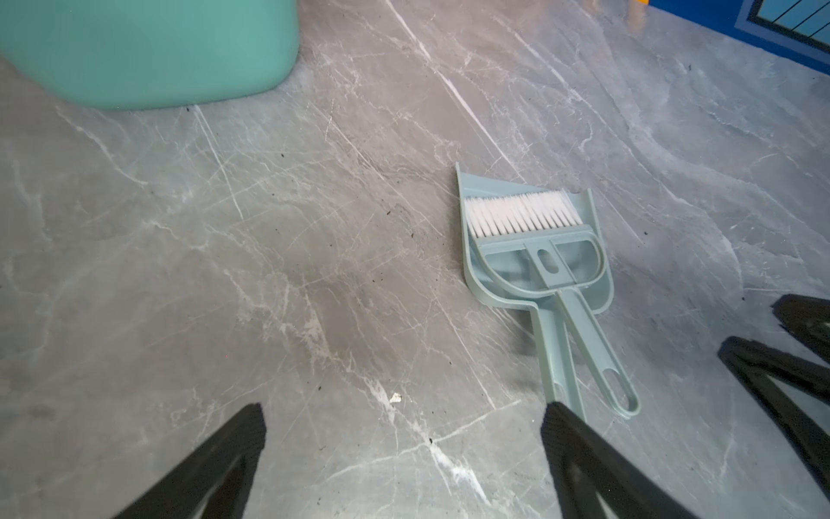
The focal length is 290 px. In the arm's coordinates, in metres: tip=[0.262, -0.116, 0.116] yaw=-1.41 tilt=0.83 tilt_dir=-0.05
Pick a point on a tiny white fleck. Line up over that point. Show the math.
Tiny white fleck: at (394, 396)
Spot straight below the gripper: (366, 392)
Error right in the picture ~ 0.018 m
Error up in the picture ~ -0.002 m
Picture right, in the arm's axes = (cos(yaw), sin(yaw)) = (cos(-1.41), sin(-1.41)) = (0.160, -0.987)
Picture up, in the arm's axes = (-sin(yaw), cos(yaw)) = (0.987, 0.160)
Move = error right * picture right + error up * picture up = 0.018 * (0.160, -0.987) + (-0.002) * (0.987, 0.160) = (0.001, -0.018) m
New position = tip + move = (0.262, -0.116) + (0.001, -0.018) = (0.263, -0.134) m
Length of the move = sqrt(0.001**2 + (-0.018)**2) = 0.018 m
Lined up already (within 0.02 m)? 0.018 < 0.02, so yes
